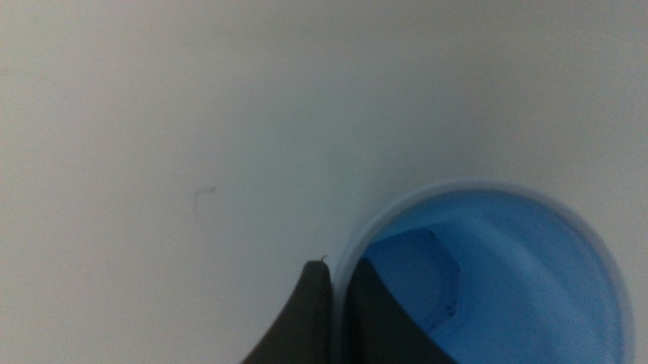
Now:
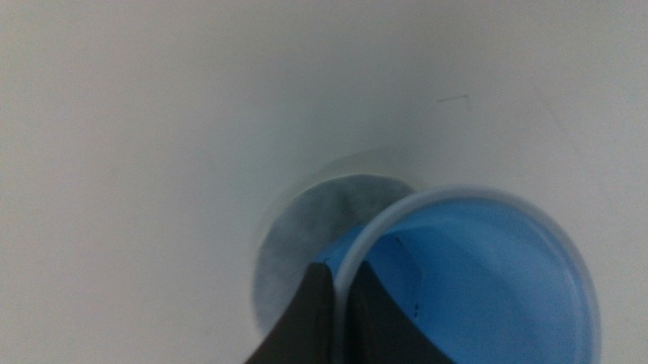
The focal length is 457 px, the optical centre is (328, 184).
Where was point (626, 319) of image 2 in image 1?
out of view
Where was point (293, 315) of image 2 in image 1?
on the gripper
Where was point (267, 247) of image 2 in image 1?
out of view
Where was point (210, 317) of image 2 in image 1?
out of view
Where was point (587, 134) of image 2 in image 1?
out of view
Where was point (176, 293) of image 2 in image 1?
out of view
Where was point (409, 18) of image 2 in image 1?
out of view
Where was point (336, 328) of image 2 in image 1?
on the gripper
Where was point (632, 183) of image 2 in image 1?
out of view
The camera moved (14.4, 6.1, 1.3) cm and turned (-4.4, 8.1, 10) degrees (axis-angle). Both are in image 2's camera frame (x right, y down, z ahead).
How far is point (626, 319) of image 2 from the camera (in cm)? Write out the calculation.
Match in image 1: out of view, so can't triangulate
Estimated depth ≈ 21.8 cm
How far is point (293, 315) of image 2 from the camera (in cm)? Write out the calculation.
Match in image 1: it moves with the camera, so can't triangulate
Estimated depth ≈ 8.9 cm
